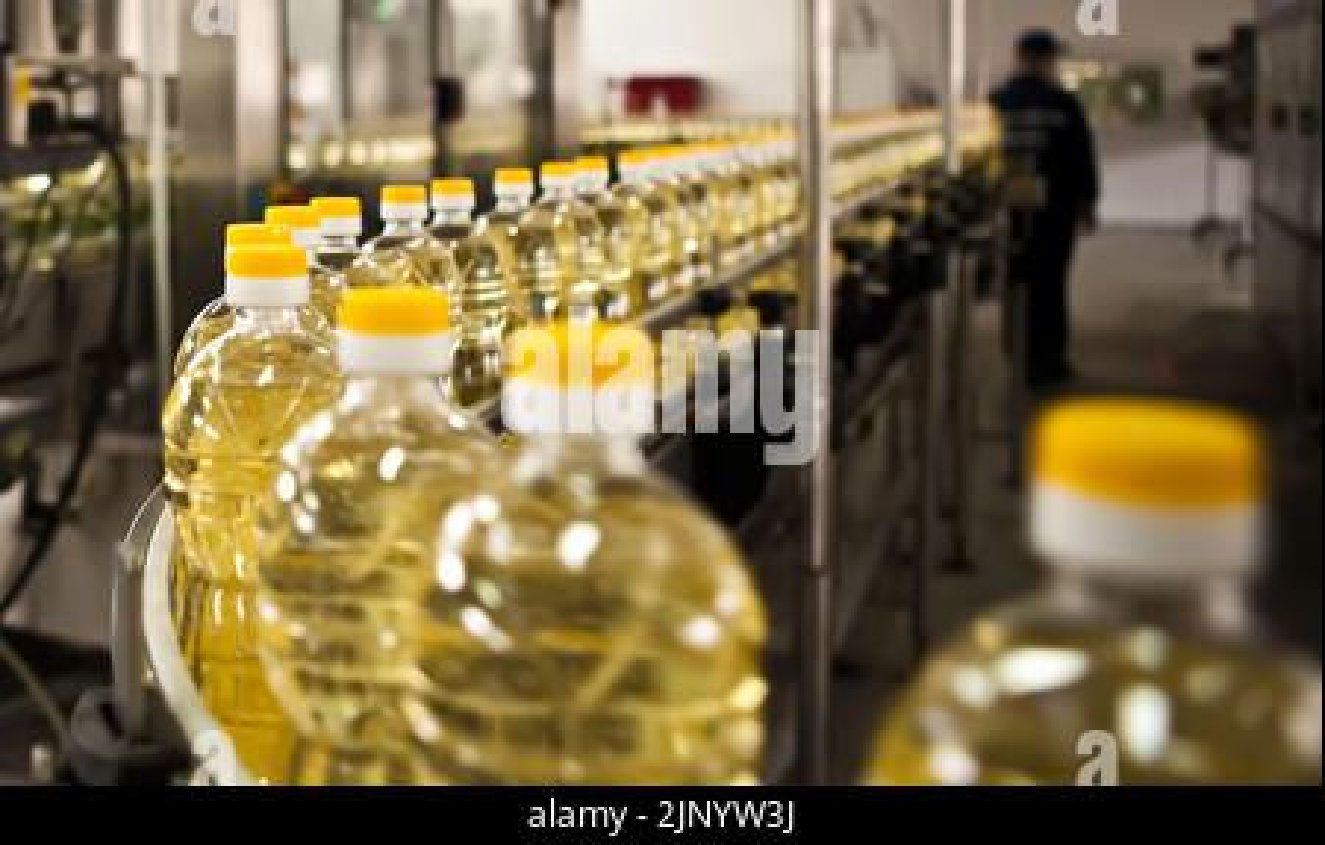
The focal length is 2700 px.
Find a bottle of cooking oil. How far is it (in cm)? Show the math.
Position in the image: (239, 478)
Edges: (251, 772), (257, 248)
Size in the image = sqrt((257 - 251)^2 + (772 - 248)^2) = 524 px
True size ≈ 26.0 cm
Distance from the camera = focal length * true size / size in the image = 2700 * 26.0 / 524 = 134.0 cm
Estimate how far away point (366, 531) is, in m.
1.090
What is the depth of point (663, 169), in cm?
185.3
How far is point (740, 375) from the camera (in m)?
1.826
